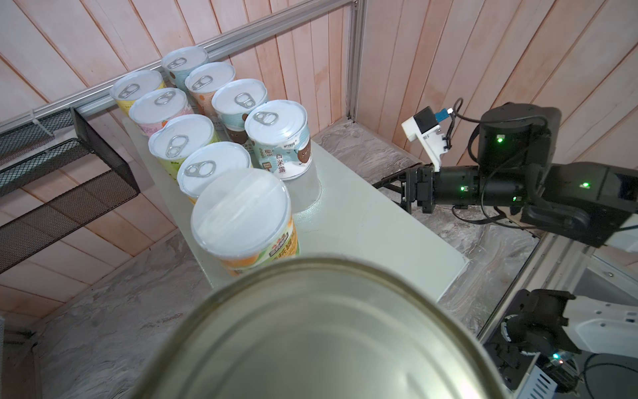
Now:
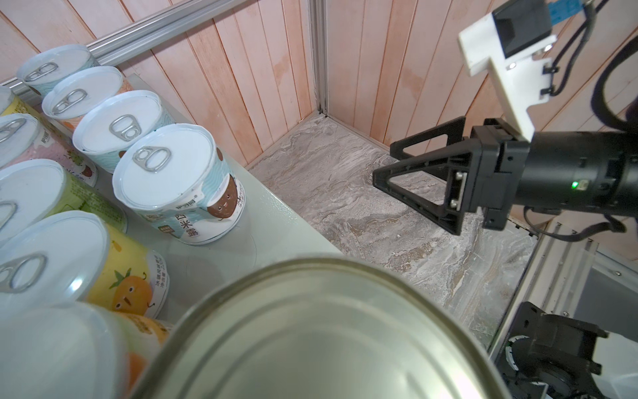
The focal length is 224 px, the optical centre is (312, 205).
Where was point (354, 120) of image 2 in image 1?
[378, 128]
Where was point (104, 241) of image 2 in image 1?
[248, 159]
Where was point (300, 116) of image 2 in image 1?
[331, 120]
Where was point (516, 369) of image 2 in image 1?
[509, 340]
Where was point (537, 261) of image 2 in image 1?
[537, 258]
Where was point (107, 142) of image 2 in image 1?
[234, 108]
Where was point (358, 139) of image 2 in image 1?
[382, 143]
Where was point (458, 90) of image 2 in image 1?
[474, 105]
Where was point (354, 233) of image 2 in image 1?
hidden
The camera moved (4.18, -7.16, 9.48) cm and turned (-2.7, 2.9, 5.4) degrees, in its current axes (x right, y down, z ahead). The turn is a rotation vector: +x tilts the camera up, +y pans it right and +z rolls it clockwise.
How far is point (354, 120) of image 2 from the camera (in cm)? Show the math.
Same point in image 1: (378, 128)
Lens distortion: small
Corrected for the turn = (378, 128) rotated by (2.7, -2.9, -5.4) degrees = (359, 112)
Parallax in y = 112 − 120 = -8 px, too small to triangulate
Depth ≈ 80.7 cm
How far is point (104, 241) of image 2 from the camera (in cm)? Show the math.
Same point in image 1: (248, 159)
Lens distortion: small
Corrected for the turn = (248, 159) rotated by (2.7, -2.9, -5.4) degrees = (230, 154)
Parallax in x = 230 − 104 = 126 px
Pixels from centre = 230 − 312 = -82 px
Depth = (focal length × move right − pixels from centre × move ahead) / parallax = (224 × 4.18 − (-82) × 9.48) / 126 = (936.32 − (-777.36)) / 126 = 1713.68 / 126 = 13.6 cm
